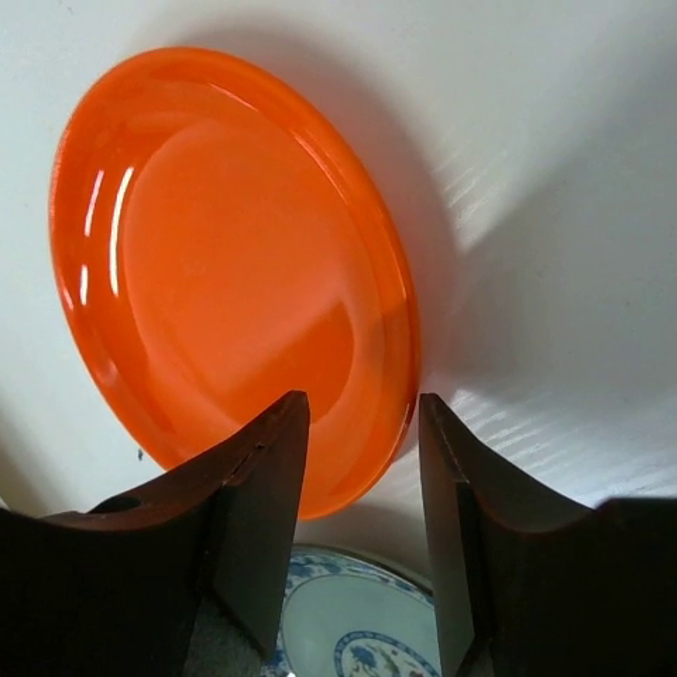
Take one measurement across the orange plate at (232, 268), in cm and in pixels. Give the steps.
Real size ≈ 13.7 cm
Opposite edges: (124, 62), (345, 503)
Size in the image = √((345 − 124)² + (503 − 62)²) = 493 px
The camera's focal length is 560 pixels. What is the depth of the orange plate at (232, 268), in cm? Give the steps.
Distance = focal length × real size / size in the image = 560 × 13.7 / 493 = 15.6 cm
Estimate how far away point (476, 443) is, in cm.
10.3
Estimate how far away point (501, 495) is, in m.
0.078
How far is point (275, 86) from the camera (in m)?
0.128
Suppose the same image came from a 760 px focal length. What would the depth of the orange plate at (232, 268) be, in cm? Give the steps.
Distance = focal length × real size / size in the image = 760 × 13.7 / 493 = 21.1 cm
